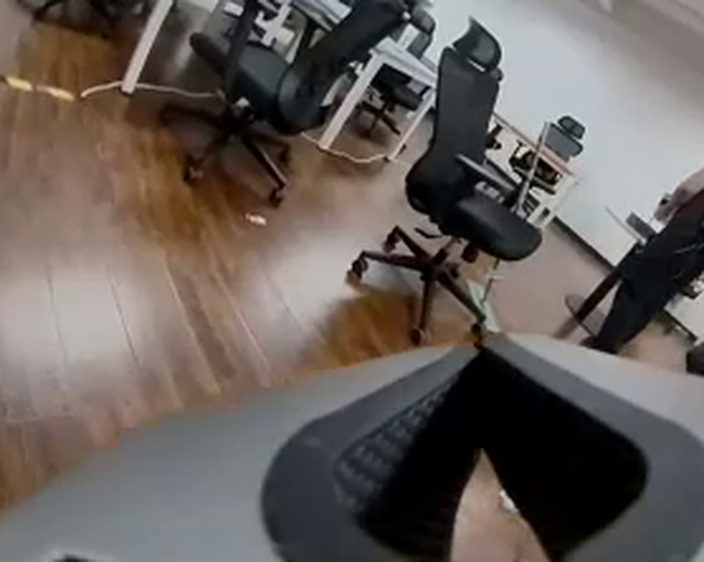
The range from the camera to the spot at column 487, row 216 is 1.4 m.
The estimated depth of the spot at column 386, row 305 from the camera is 1.6 m.
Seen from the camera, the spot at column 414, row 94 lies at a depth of 3.0 m.
